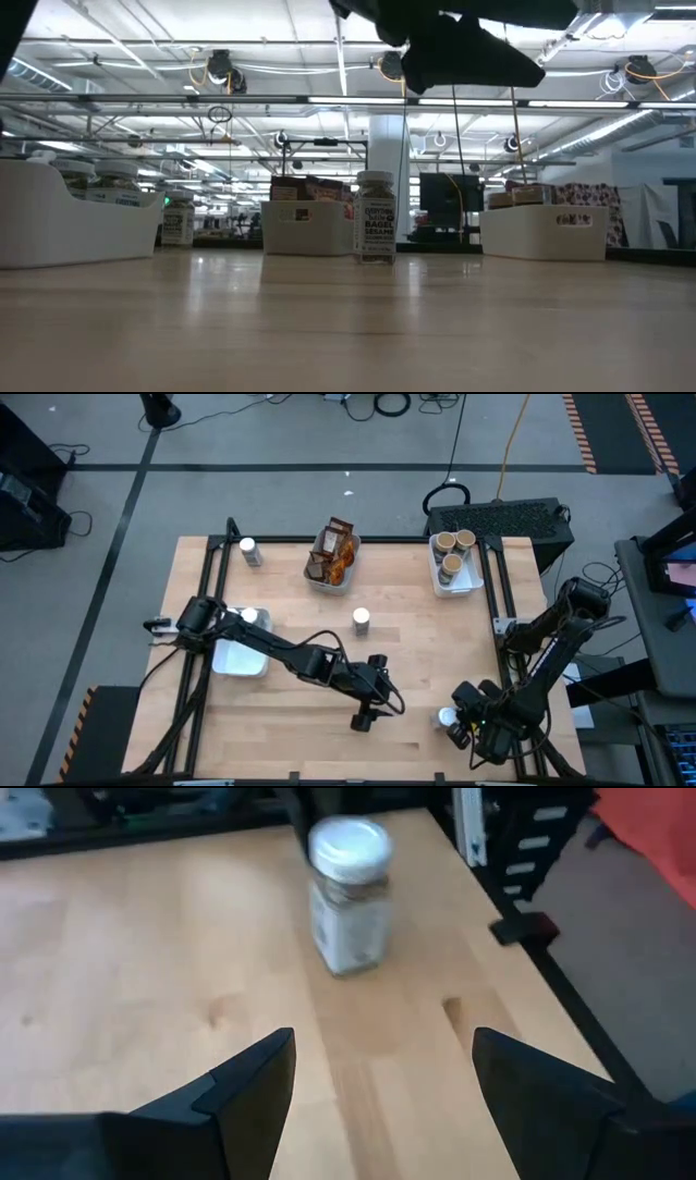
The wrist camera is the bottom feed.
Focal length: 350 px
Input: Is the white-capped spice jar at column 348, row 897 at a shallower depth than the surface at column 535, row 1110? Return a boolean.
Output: False
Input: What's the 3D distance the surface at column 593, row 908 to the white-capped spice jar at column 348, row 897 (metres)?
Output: About 1.648 m.
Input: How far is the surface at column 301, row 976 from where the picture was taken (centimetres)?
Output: About 27.6 cm.
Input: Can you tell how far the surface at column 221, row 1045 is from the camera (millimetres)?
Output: About 243 mm.
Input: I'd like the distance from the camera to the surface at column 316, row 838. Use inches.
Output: About 8.1 in.
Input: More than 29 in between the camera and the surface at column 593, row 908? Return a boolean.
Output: True
